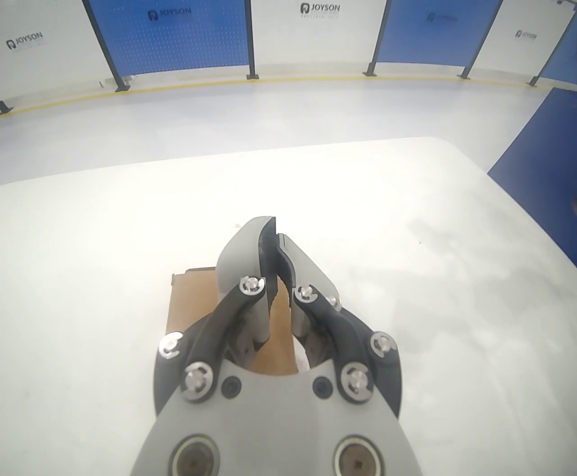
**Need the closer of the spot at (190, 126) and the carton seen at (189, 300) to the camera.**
That would be the carton seen at (189, 300).

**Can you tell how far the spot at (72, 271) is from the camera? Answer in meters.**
0.260 m.

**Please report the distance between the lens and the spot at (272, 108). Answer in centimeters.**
Its depth is about 205.6 cm.

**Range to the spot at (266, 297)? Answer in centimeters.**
Its depth is about 9.0 cm.

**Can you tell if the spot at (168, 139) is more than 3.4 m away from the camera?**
no

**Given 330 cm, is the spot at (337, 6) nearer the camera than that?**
yes

